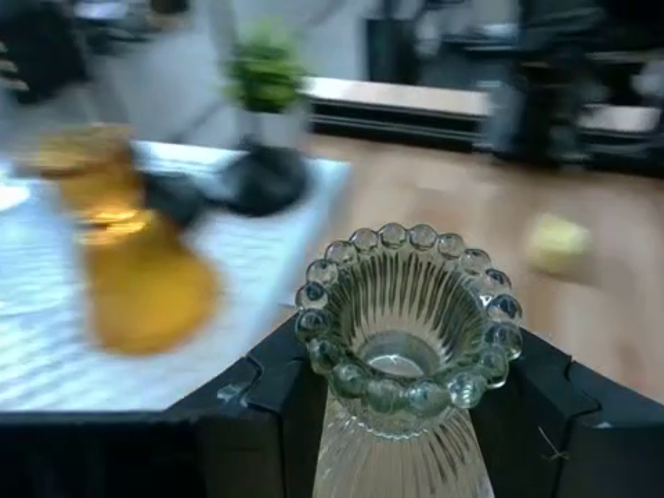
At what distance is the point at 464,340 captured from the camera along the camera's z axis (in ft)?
0.266

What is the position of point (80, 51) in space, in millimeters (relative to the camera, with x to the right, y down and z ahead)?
(-1759, -1386, 3214)

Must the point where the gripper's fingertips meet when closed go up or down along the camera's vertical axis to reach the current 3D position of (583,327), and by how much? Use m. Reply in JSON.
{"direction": "down", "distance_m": 0.048}

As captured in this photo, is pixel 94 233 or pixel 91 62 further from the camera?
pixel 91 62

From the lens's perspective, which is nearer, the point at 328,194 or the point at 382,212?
the point at 328,194

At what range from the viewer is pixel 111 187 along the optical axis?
17.9 cm

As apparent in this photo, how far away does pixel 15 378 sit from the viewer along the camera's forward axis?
0.205m

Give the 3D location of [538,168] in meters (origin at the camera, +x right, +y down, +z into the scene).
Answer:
(0.261, -0.102, 0.551)

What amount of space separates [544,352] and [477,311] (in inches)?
0.52

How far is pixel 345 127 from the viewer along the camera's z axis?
25.25 inches

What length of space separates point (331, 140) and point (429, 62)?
2.147 metres

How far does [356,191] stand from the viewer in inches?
21.54

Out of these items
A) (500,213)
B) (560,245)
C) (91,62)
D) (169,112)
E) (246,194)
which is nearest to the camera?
(246,194)

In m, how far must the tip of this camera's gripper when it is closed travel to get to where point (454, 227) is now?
0.396

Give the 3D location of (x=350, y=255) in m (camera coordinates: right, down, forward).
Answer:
(0.004, 0.001, 0.085)

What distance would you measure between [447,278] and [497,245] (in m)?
0.403

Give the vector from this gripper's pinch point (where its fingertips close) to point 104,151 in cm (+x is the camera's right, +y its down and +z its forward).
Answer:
(-10.2, -5.7, 6.6)

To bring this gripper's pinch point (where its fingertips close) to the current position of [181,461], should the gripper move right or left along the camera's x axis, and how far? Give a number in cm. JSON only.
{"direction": "left", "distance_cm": 2.7}

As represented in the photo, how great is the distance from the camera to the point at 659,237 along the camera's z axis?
0.445m

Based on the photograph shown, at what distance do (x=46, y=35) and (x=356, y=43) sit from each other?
1.990 meters

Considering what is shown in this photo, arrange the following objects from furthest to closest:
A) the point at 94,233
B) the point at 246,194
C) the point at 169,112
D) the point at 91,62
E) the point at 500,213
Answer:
1. the point at 91,62
2. the point at 169,112
3. the point at 500,213
4. the point at 246,194
5. the point at 94,233

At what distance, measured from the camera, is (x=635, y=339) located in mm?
362

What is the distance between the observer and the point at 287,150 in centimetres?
29.5

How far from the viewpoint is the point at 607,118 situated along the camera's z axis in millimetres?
573

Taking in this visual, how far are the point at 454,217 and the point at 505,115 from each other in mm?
173

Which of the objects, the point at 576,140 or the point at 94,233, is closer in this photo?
the point at 94,233

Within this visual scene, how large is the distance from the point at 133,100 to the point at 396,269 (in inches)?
122.42
